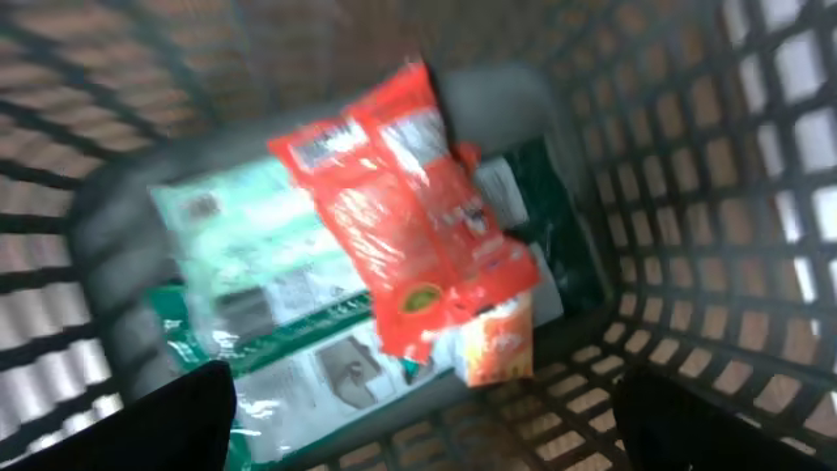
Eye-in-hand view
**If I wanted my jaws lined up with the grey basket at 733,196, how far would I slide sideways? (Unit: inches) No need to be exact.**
right: 7in

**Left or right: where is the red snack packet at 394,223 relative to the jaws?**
left

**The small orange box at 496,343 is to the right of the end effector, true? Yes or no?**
yes

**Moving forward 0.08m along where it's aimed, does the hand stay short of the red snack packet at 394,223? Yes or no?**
yes

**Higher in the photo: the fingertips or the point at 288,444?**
the fingertips

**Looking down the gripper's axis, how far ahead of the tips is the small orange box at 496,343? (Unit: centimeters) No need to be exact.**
16cm

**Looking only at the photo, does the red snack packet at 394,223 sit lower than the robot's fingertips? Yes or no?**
no

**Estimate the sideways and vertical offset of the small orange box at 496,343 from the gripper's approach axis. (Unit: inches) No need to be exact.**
right: 2in, down: 5in

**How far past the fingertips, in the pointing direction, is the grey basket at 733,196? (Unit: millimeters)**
151mm

